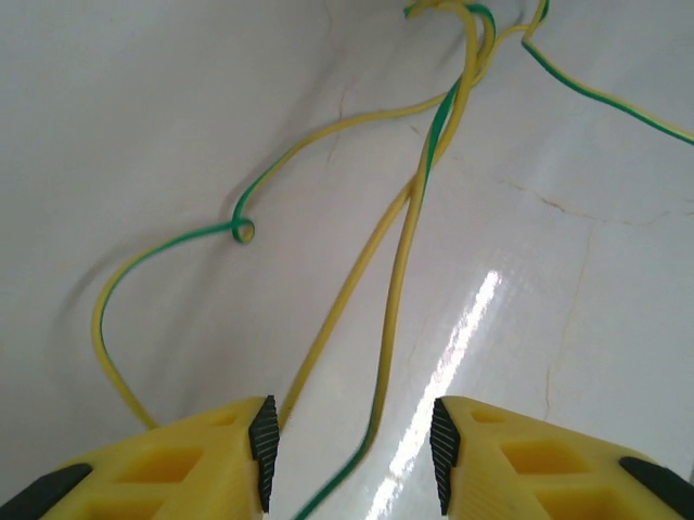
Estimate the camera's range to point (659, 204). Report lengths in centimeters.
~21.9cm
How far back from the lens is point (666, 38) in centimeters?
~24.3cm
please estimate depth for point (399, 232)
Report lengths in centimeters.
~18.2cm
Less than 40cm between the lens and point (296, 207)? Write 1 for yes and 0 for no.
1
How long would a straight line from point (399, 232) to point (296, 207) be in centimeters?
~4.5cm
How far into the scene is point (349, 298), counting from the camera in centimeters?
~17.1cm
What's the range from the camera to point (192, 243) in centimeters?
~16.1cm
